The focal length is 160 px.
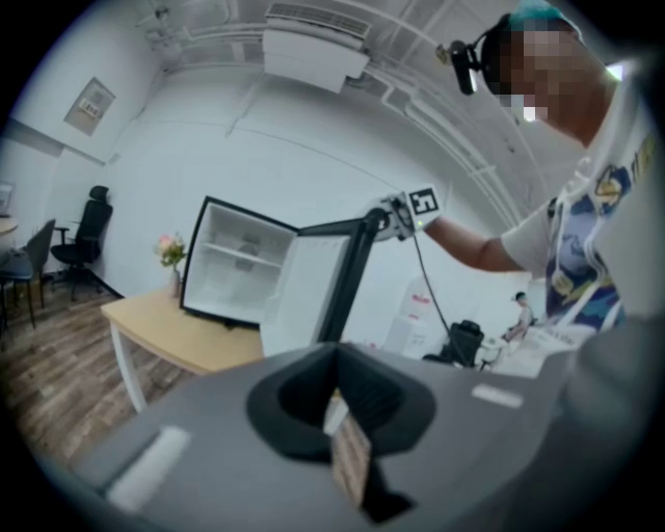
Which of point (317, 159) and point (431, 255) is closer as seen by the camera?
point (317, 159)

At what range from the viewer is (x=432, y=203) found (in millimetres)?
270

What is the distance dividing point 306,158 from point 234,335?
1.512 m

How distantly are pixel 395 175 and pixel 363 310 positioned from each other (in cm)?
149.9

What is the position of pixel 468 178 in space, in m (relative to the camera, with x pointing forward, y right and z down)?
(1.831, 2.117, -1.406)

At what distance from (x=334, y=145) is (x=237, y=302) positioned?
1613 mm

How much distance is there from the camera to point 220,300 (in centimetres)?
65.8

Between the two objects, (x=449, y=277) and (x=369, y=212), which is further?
(x=449, y=277)

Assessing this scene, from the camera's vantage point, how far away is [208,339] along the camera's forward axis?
435 mm

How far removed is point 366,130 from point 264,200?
136.4 centimetres

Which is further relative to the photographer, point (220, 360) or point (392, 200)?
point (220, 360)

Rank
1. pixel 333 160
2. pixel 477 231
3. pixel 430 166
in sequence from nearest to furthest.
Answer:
pixel 333 160 < pixel 430 166 < pixel 477 231

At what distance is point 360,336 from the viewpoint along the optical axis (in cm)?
153.1

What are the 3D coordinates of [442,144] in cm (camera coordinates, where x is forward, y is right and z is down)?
(124.9, 117.8, -133.4)

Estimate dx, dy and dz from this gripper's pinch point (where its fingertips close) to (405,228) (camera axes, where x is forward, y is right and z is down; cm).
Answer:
(20.7, 14.7, -13.8)

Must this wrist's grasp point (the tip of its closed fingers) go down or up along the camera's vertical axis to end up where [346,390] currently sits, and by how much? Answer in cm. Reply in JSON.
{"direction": "down", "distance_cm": 2.8}

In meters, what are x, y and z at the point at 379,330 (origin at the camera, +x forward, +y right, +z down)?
(1.583, 0.490, 0.693)

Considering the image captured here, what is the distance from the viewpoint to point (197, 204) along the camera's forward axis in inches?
42.99

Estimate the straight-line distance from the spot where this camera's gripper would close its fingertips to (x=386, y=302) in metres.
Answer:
1.589

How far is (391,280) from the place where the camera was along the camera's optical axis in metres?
1.566

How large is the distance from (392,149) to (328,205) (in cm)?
107.8

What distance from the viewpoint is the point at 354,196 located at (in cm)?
142.8

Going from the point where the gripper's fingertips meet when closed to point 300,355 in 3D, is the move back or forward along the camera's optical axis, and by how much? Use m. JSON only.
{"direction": "back", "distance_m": 0.024}

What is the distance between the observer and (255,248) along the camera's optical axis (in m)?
0.727

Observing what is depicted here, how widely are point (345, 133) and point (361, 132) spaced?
0.191m

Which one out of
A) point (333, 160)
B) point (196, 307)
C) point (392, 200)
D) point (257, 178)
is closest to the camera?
point (392, 200)

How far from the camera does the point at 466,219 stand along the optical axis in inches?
72.30
